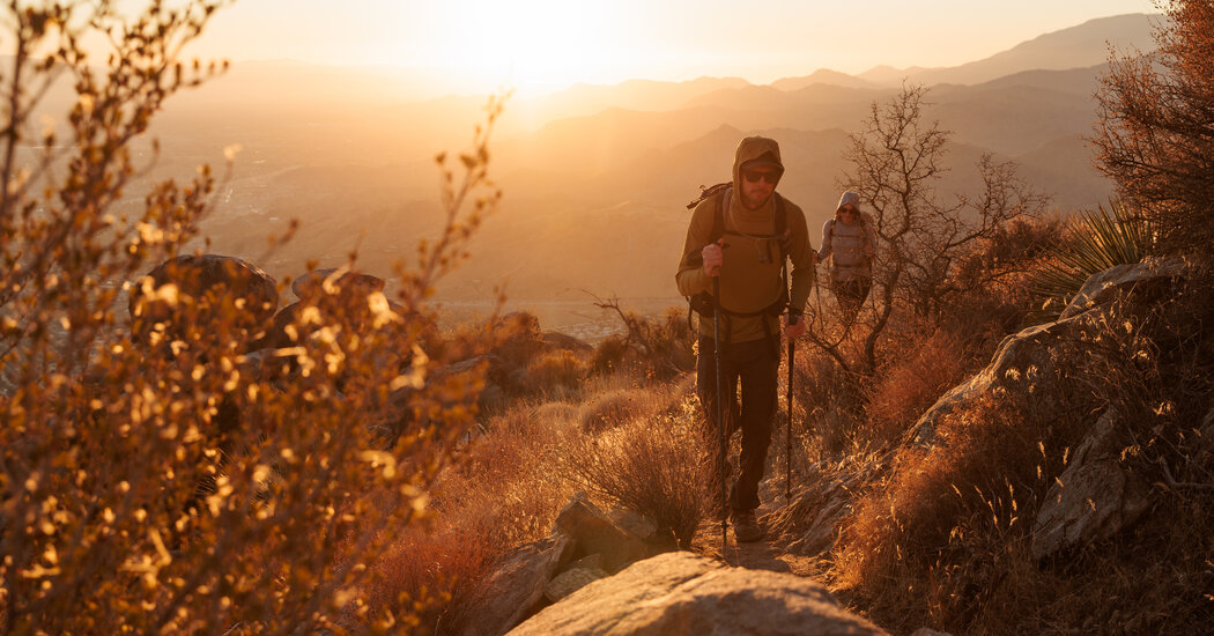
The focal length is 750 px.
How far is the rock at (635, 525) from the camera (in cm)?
454.7
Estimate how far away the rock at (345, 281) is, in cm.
216.9
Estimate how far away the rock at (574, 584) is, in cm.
376.2
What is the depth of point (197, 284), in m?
1.977
